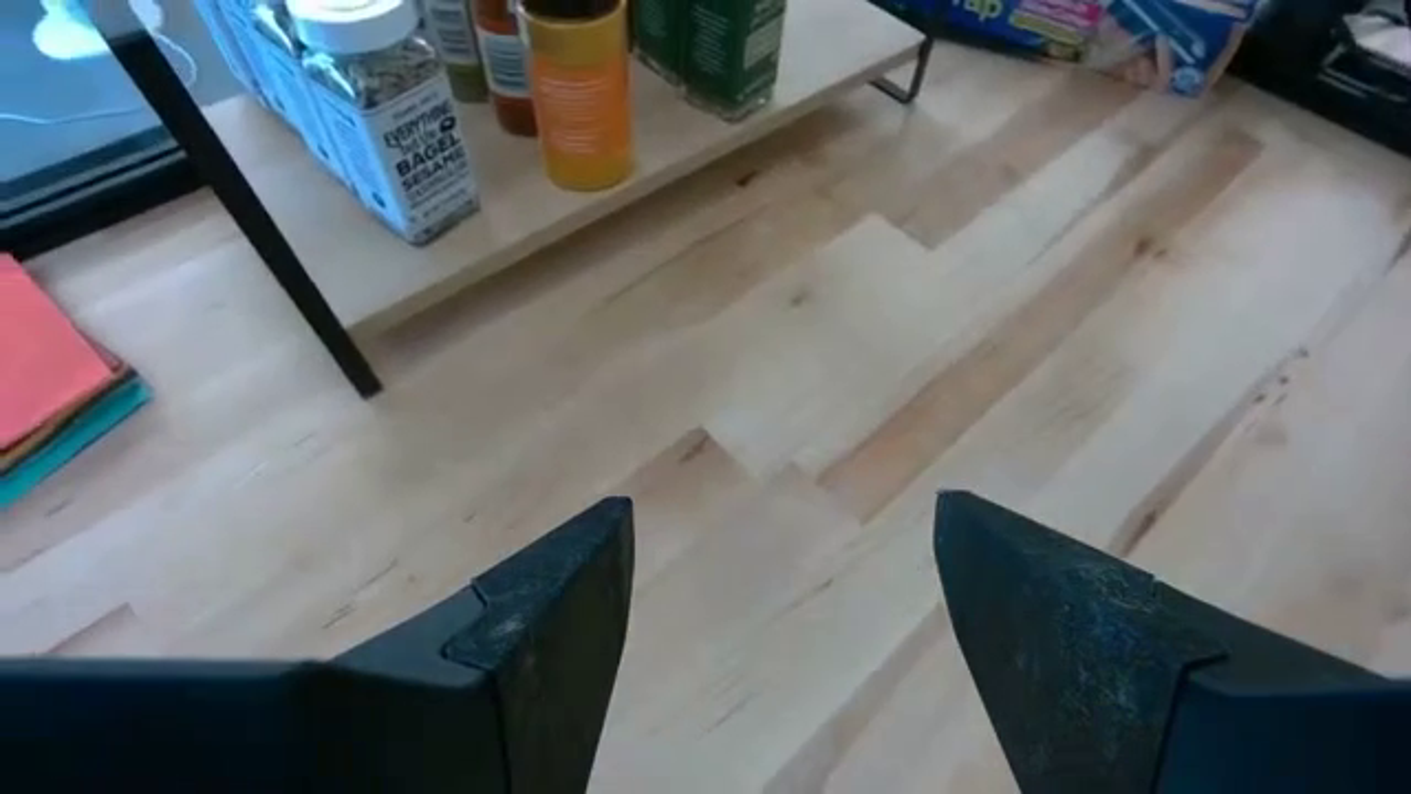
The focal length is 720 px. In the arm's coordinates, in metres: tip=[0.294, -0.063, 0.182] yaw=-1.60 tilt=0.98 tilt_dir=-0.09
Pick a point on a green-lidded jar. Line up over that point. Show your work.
Green-lidded jar: at (464, 58)
Where the gripper would land: (698, 753)
Gap right in the image ≈ -0.132 m
Gap up in the image ≈ 0.320 m
Image right, in the arm's axes = (cos(yaw), sin(yaw)) = (cos(-1.60), sin(-1.60)) = (-0.029, -1.000)
Image up, in the arm's axes = (-sin(yaw), cos(yaw)) = (1.000, -0.029)
Move = gap right · image right + gap up · image up = -0.132 · (-0.029, -1.000) + 0.320 · (1.000, -0.029) = (0.324, 0.123) m
Goal = tip + move = (0.294, -0.063) + (0.324, 0.123) = (0.618, 0.060) m
Distance to move = √(0.324² + 0.123²) = 0.347 m
Lined up already (within 0.02 m)? 0.347 ≥ 0.02, so no
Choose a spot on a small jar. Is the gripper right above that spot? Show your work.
Small jar: at (384, 100)
Where the gripper would land: (698, 753)
Gap right in the image ≈ -0.133 m
Gap up in the image ≈ 0.210 m
Image right, in the arm's axes = (cos(yaw), sin(yaw)) = (cos(-1.60), sin(-1.60)) = (-0.029, -1.000)
Image up, in the arm's axes = (-sin(yaw), cos(yaw)) = (1.000, -0.029)
Move = gap right · image right + gap up · image up = -0.133 · (-0.029, -1.000) + 0.210 · (1.000, -0.029) = (0.214, 0.127) m
Goal = tip + move = (0.294, -0.063) + (0.214, 0.127) = (0.508, 0.064) m
Distance to move = √(0.214² + 0.127²) = 0.249 m
Lined up (within 0.02 m)? 0.249 ≥ 0.02, so no
